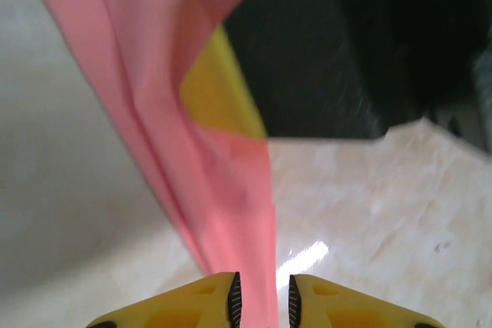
1. can u tell if the thin pink-red paper sheet located at [137, 23] is left or right of gripper
1) right
2) left
2
2. Along the line the hand is pointing, how far ahead of the fingertips does the thin pink-red paper sheet located at [137, 23] lie?
1) 1.8 centimetres
2) 6.4 centimetres
3) 3.4 centimetres
2
3. Would you say the end effector should go up or down, in its camera view, to point directly at the thin pink-red paper sheet located at [137, 23]?
1) down
2) up
2
